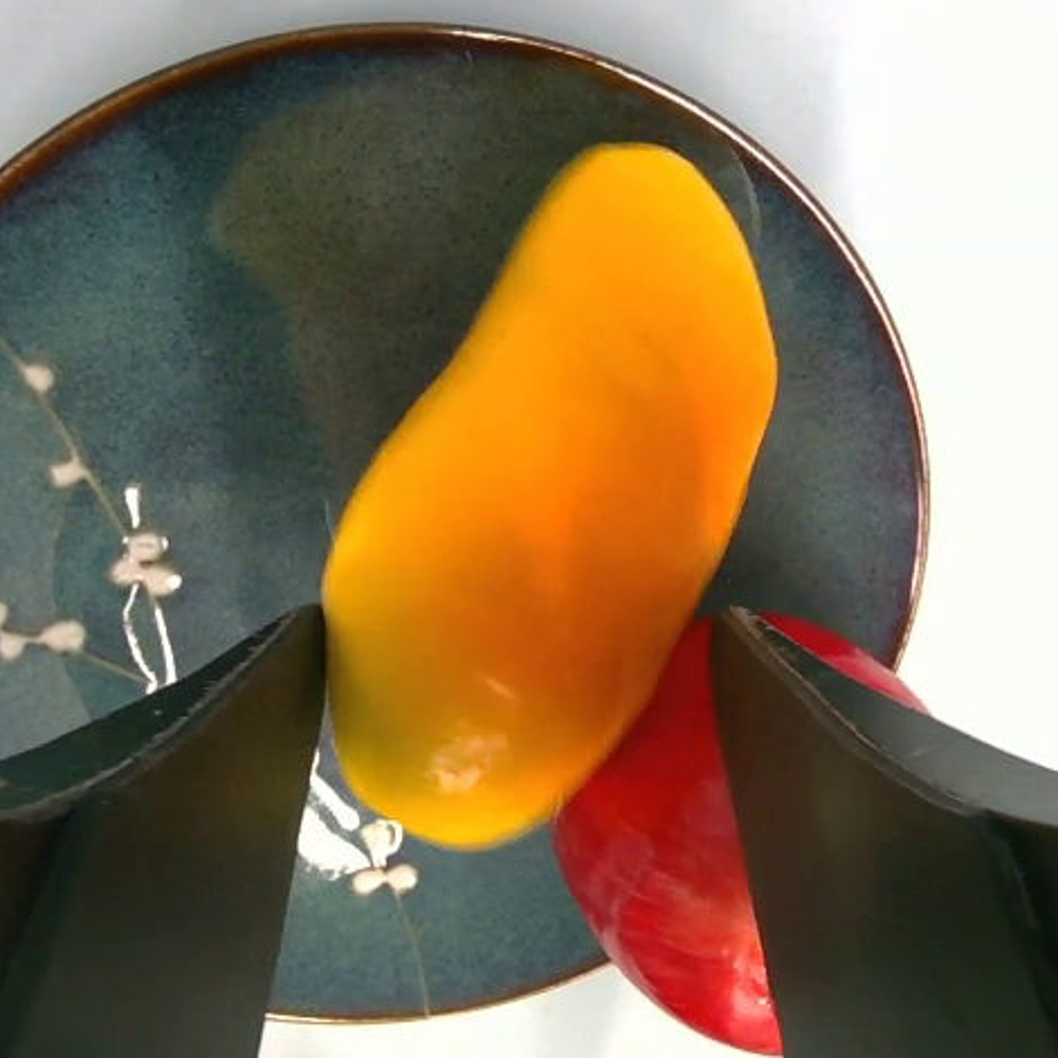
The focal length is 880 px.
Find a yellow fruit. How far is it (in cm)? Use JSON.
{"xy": [531, 540], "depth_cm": 13.1}
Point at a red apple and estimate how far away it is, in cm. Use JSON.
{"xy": [645, 838], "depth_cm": 14.6}
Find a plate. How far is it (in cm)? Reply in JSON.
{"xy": [122, 396], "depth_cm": 16.1}
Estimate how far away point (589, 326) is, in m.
0.133
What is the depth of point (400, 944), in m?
0.216
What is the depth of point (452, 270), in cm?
16.2
